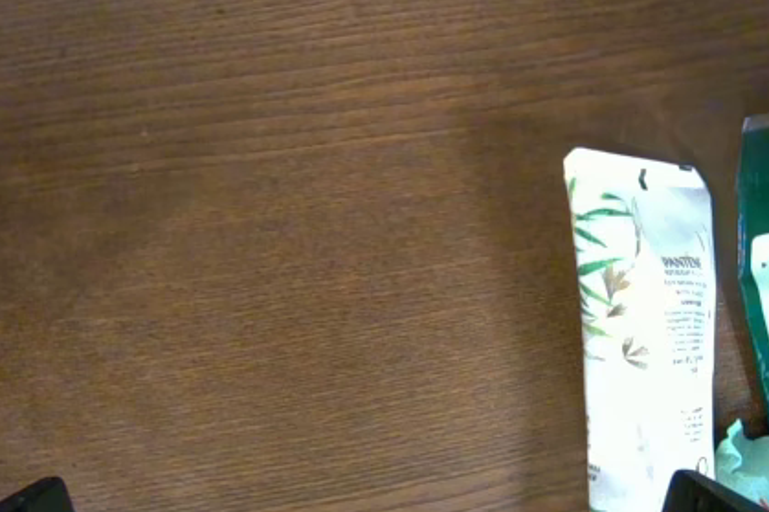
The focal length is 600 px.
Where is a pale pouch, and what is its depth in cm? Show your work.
Pixel: (637, 197)
Endpoints: (585, 390), (710, 382)
Size in the image = sqrt((710 - 585)^2 + (390 - 382)^2) = 125 px
Real size ≈ 4.3 cm
Distance from the camera = focal length * real size / size in the image = 600 * 4.3 / 125 = 20.6 cm
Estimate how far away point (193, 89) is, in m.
0.244
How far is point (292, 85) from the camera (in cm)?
24.3
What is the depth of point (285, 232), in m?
0.240
